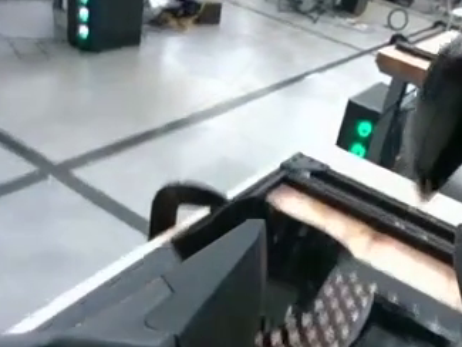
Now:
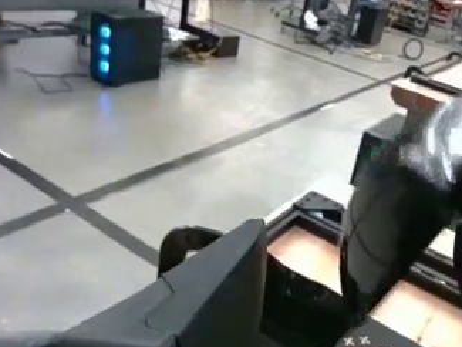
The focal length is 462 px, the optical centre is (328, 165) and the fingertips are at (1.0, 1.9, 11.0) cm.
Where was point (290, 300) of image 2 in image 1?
[280, 247]
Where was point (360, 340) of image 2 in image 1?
[349, 277]
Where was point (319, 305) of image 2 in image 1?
[308, 249]
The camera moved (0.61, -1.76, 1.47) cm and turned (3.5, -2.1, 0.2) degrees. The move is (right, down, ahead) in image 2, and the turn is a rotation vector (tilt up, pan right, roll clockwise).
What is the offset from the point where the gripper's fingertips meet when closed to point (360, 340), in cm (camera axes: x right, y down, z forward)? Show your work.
Same point in image 1: (349, 277)
Lens distortion: small
With the camera's turn undone = (349, 277) rotated by (-3.5, 2.1, -0.2) degrees = (367, 308)
Parallax in y = 308 − 340 = -32 px
Pixels from centre = 308 − 165 = 143 px
Depth = (focal length × move down − pixels from centre × move ahead) / parallax = (462 × (-1.76) − 143 × 1.47) / (-32) = (-813.12 − 210.21) / (-32) = -1023.33 / (-32) = 32.0 cm
Right of the camera = (x − centre x) × depth / focal length = (360 − 328) × 32.0 / 462 = 2.2 cm
Down from the camera = (y − centre y) × depth / focal length = (340 − 165) × 32.0 / 462 = 12.1 cm
Offset = (right, down, depth) − fingertips = (2.2, 12.1, 32.0) − (1.0, 1.9, 11.0) = (1.2, 10.2, 21.0) cm
Would the fingertips close on that exact spot? no
